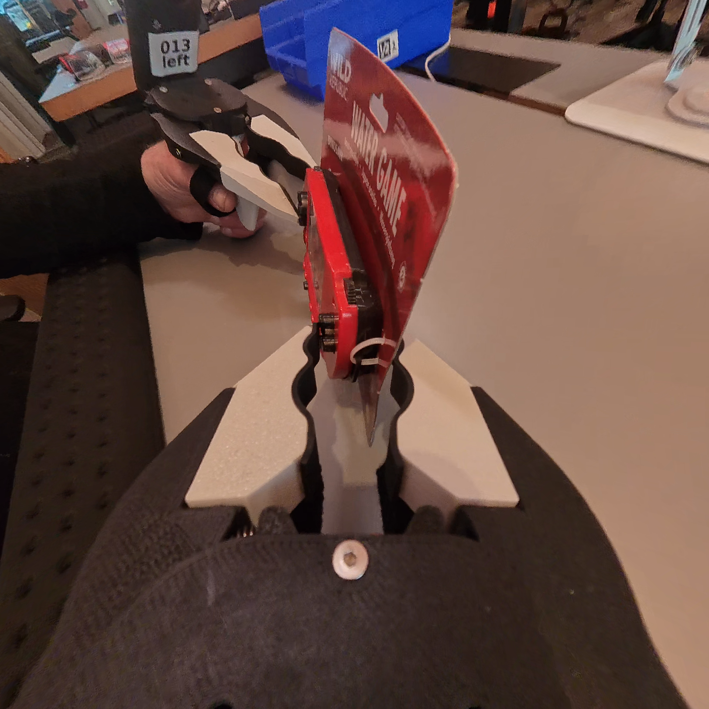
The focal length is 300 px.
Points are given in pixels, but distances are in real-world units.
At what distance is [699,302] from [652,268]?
3.6 cm

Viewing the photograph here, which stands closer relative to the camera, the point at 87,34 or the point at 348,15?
the point at 348,15

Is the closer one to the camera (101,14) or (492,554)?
(492,554)

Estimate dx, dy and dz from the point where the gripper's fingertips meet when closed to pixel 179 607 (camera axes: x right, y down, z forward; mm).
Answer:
(-26, 52, -108)

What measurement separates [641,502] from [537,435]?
1.97 inches

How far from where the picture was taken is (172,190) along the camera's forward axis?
10.91 inches

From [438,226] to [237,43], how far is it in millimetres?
837

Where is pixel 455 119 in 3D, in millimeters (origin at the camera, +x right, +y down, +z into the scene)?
(132, -306, 387)

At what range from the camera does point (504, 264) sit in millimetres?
243

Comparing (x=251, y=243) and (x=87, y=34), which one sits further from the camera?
(x=87, y=34)

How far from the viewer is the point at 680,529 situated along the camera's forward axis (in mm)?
137

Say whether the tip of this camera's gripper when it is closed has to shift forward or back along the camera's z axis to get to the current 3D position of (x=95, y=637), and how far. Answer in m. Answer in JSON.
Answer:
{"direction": "back", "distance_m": 0.109}

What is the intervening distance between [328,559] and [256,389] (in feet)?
0.178

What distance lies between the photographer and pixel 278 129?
25.2 centimetres

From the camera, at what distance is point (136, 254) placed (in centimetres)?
36.3

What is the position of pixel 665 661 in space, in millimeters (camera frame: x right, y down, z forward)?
(123, 121, 118)

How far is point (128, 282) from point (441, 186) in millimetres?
355

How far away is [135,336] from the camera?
269 millimetres

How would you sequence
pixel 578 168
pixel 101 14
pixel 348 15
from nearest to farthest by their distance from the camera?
pixel 578 168, pixel 348 15, pixel 101 14

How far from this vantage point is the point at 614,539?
0.140 m

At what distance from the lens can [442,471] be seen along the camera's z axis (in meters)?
0.068

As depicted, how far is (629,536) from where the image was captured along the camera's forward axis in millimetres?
140

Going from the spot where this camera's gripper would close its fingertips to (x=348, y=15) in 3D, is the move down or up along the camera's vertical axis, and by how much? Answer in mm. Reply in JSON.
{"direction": "up", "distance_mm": 494}

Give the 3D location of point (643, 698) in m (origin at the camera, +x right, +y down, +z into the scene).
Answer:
(0.038, 0.046, 0.039)

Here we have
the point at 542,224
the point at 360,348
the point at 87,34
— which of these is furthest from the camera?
the point at 87,34

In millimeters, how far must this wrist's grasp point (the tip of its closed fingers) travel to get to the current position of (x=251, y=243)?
241

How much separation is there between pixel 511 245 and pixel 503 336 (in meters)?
0.094
